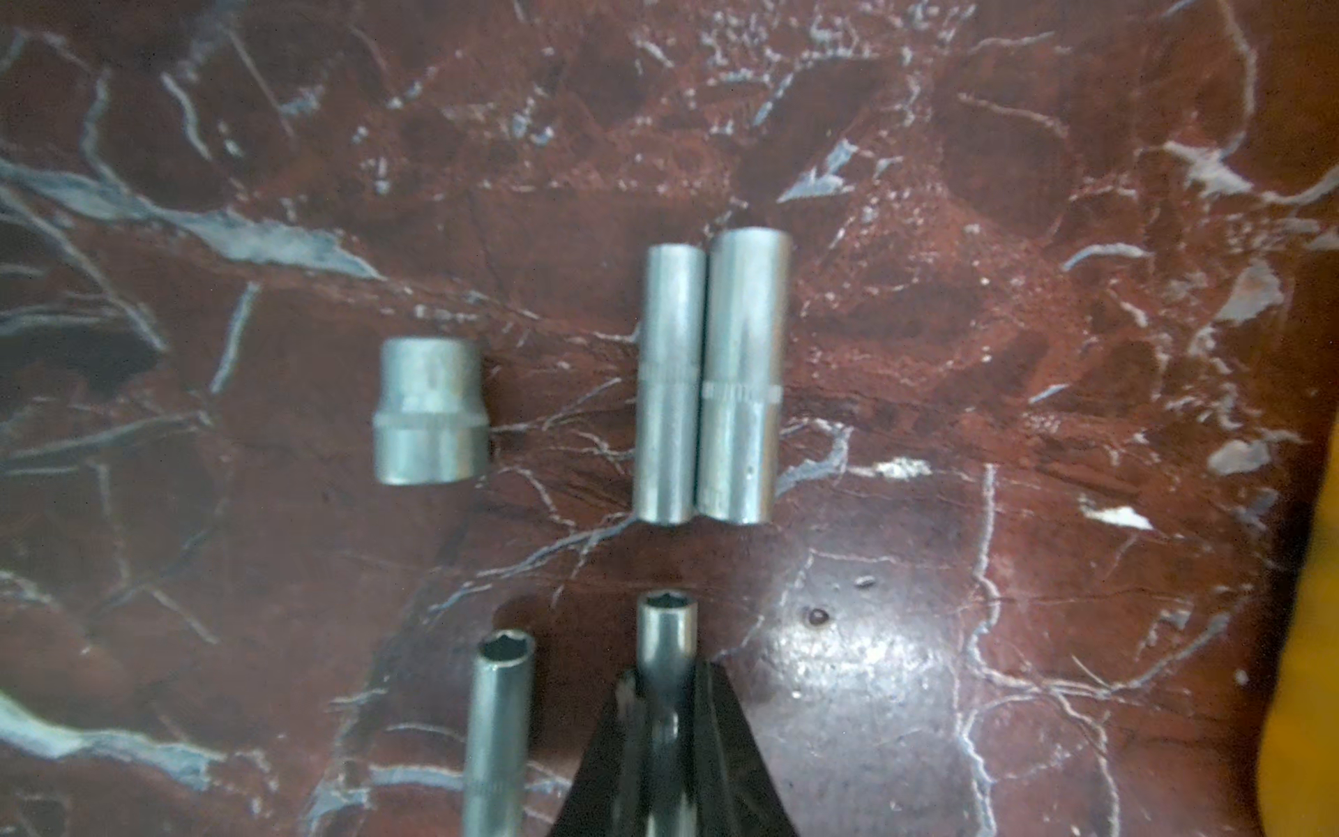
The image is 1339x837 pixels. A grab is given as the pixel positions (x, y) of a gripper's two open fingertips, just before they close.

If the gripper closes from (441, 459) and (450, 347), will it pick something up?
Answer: No

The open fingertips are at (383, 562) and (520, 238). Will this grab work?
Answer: Yes

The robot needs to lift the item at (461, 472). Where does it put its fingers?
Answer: [[344, 404], [557, 403]]

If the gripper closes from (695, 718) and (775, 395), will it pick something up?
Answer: No

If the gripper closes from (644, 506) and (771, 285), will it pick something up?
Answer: No

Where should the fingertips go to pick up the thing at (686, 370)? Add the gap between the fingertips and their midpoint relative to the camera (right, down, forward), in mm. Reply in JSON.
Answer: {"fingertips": [[583, 380], [826, 387]], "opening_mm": 47, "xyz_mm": [7, -6, 91]}

